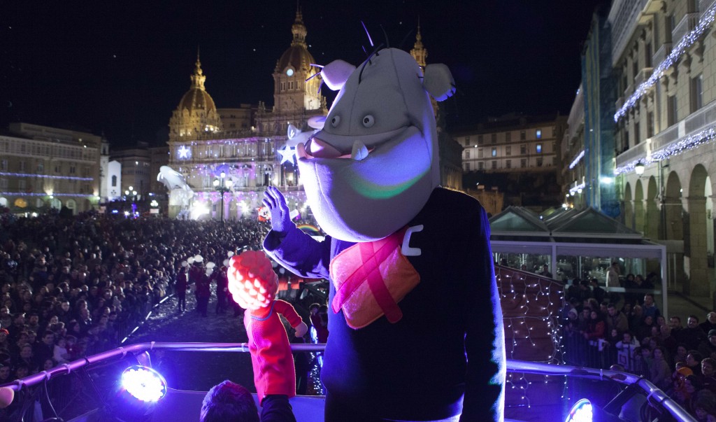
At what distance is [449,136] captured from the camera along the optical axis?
62.9 m

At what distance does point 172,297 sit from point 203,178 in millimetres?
49727

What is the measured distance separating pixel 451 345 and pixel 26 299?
9432 millimetres

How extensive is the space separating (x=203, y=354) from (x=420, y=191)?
8.04 metres

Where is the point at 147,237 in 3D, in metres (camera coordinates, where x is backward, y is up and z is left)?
(-21.73, -1.30, 10.31)

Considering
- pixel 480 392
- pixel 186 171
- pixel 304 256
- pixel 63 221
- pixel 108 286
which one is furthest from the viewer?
pixel 186 171

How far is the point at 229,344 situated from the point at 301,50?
5796cm

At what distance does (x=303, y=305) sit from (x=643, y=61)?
700 inches

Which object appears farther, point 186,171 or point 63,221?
point 186,171

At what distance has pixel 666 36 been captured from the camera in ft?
50.1

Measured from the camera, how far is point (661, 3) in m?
15.8

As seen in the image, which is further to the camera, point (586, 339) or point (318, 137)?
point (586, 339)

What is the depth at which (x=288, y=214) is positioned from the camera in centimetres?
218

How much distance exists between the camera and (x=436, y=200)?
1902mm

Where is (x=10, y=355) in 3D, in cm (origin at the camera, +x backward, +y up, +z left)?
(-564, -184, 442)

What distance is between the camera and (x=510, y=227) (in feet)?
40.6

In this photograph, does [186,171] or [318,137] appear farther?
[186,171]

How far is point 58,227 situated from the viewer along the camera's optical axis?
21438 mm

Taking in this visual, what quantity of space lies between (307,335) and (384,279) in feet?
20.8

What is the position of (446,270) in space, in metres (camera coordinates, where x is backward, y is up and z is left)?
(-1.82, -0.24, -0.36)

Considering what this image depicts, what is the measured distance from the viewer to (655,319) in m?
7.46

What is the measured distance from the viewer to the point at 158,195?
7456 centimetres

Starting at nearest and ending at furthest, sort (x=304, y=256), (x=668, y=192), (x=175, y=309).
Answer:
(x=304, y=256) < (x=175, y=309) < (x=668, y=192)
